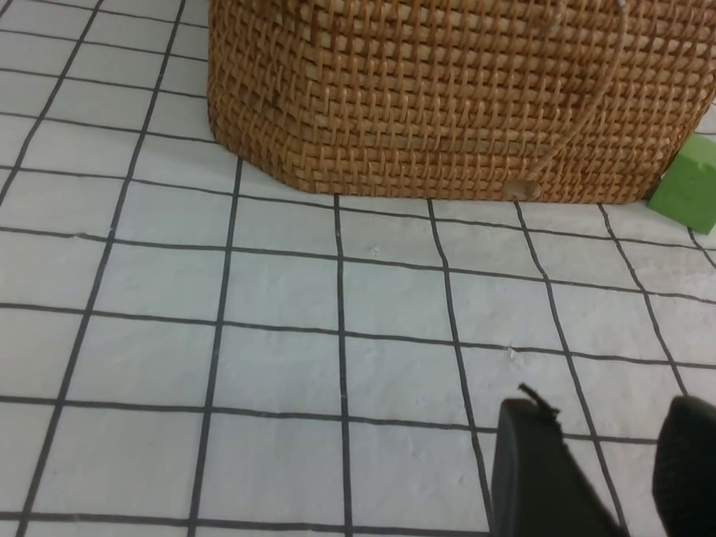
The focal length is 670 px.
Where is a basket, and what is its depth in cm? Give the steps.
Position in the image: (459, 98)
Endpoints: (207, 102), (711, 102)
Apparent size = 711 - 207 = 504 px
Real size ≈ 24.6 cm
Distance = focal length * real size / apparent size = 670 * 24.6 / 504 = 32.7 cm
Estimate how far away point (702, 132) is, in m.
0.45
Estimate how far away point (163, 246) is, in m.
0.28
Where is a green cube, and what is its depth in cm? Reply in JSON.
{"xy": [698, 181], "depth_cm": 35.1}
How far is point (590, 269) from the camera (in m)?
0.33
